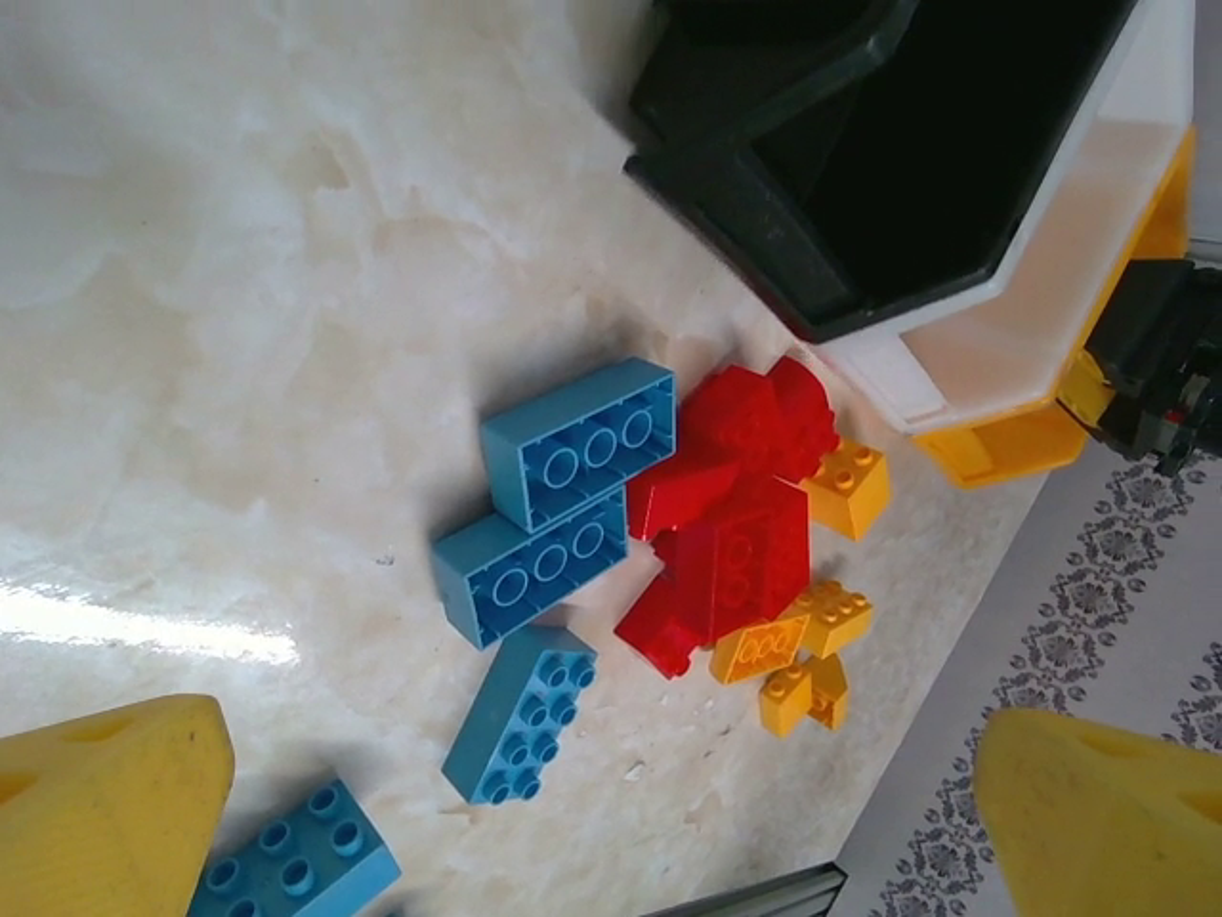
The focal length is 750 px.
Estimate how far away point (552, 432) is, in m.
0.217
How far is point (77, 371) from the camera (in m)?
0.152
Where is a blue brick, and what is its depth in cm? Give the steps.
Position in the image: (541, 669)
Endpoints: (477, 803), (564, 629)
Size in the image = √((564 − 477)² + (803 − 629)²) = 195 px
True size ≈ 6.9 cm
Distance = focal length × true size ÷ size in the image = 750 × 6.9 ÷ 195 = 26.5 cm
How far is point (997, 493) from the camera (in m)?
0.631
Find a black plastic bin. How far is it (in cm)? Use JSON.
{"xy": [863, 170], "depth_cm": 27.5}
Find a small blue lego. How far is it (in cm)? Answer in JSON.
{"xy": [319, 860], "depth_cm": 22.1}
